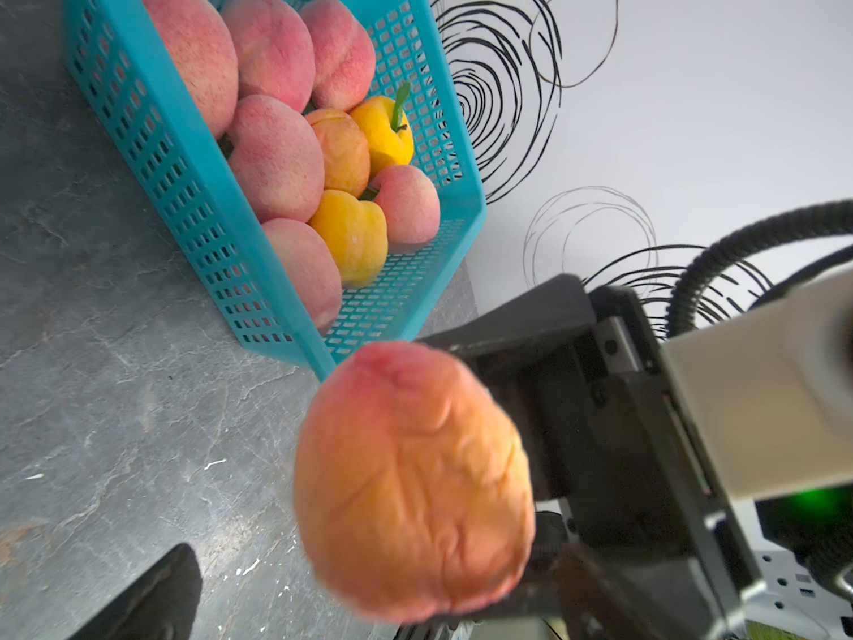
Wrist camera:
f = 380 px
Input: Which is nearer the gripper: the orange-red peach @ (x=272, y=41), or the teal basket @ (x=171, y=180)?
Output: the teal basket
Input: Are my finger tips less than 0.4 meters off from the pink peach @ (x=276, y=159)? Write 1 for yes and 0 for no.
Output: 1
Input: lateral/vertical alignment correction for the orange peach @ (x=412, y=479)
I need it in metres.
Output: right: 0.008 meters, up: 0.022 meters
